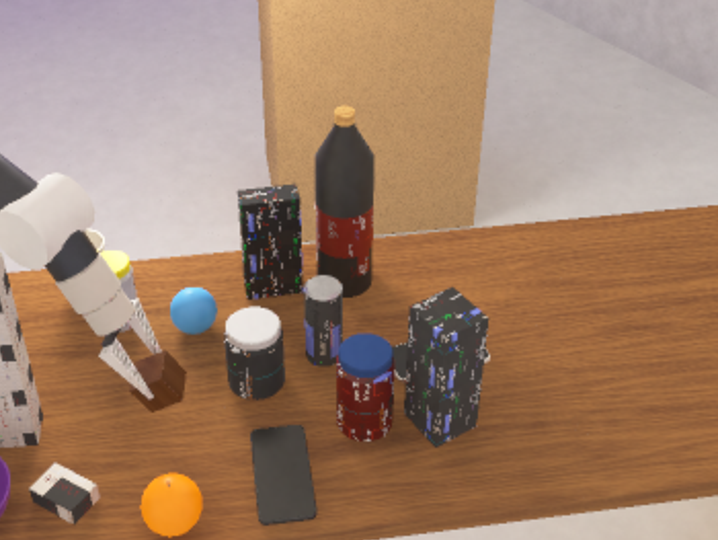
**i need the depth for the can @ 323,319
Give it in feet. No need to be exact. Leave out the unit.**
5

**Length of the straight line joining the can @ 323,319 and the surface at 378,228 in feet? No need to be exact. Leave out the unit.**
5

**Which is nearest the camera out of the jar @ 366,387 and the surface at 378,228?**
jar @ 366,387

